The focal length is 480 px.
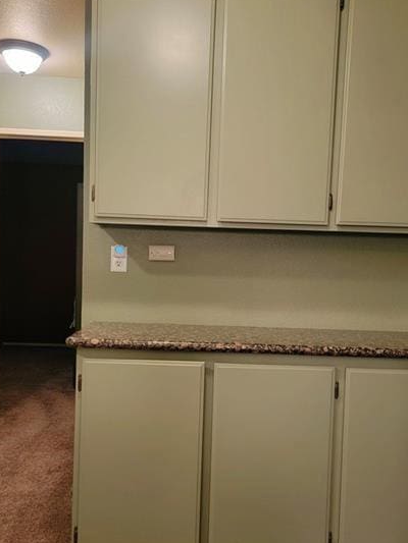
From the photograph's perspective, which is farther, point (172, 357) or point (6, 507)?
point (6, 507)

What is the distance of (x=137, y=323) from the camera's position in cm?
225

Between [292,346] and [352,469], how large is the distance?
55 centimetres

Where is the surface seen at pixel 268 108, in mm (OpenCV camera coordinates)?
(263, -661, 2022)

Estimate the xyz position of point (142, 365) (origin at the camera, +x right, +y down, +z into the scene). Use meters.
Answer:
(-0.24, 0.36, 1.83)

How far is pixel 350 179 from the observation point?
2.05 meters

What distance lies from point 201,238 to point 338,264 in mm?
667

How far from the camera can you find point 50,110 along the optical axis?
350cm

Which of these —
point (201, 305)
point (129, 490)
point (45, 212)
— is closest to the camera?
point (129, 490)

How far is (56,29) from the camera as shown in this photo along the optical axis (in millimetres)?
2784

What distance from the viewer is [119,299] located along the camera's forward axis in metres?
2.27

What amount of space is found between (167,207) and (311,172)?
612mm

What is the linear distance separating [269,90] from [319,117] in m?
0.23

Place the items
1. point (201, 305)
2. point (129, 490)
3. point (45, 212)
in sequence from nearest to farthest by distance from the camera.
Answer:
point (129, 490) < point (201, 305) < point (45, 212)

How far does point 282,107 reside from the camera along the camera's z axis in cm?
203

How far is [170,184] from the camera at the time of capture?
2025mm

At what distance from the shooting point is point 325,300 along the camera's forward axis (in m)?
2.33

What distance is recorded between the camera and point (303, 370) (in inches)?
73.1

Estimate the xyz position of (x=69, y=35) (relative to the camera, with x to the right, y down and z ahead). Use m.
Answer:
(-0.77, -1.35, 2.84)

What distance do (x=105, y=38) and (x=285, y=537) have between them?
2.12 metres

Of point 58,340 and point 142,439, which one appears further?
point 58,340

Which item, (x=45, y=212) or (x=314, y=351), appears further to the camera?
(x=45, y=212)

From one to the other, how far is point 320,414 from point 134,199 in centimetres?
115
